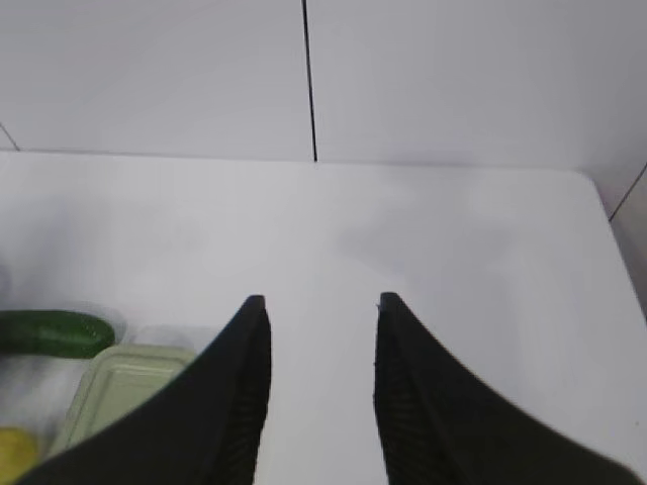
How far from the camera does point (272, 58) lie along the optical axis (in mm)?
528

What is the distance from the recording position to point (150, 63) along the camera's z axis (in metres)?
0.55

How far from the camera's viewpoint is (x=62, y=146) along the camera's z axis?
66.8cm

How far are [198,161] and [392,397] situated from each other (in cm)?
59.0

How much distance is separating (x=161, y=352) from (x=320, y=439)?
156 millimetres

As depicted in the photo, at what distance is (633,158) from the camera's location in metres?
0.58

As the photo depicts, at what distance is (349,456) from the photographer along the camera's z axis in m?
0.42

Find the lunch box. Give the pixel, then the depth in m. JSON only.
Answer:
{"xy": [115, 389], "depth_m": 0.404}

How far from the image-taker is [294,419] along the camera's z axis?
0.44 m

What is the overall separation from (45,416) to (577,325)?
19.88 inches

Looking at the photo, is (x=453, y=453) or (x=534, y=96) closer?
(x=453, y=453)

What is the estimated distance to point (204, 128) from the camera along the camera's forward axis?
618 millimetres

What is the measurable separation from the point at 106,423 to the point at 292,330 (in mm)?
180

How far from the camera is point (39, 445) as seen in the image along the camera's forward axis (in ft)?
1.44

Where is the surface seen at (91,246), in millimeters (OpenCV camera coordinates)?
(-268, 25, 572)

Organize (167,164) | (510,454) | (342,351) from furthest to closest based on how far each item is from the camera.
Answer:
(167,164), (342,351), (510,454)

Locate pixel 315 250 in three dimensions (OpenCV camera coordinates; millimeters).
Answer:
(-11, 29, 554)
